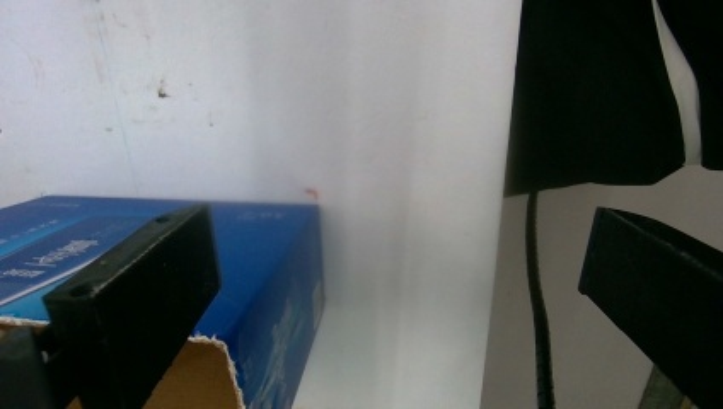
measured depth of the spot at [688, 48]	29.4 cm
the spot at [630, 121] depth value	33.4 cm
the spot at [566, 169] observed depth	37.1 cm
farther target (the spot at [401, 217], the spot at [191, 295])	the spot at [401, 217]
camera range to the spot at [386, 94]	26.3 cm
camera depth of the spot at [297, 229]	25.2 cm
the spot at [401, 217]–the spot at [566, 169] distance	19.7 cm
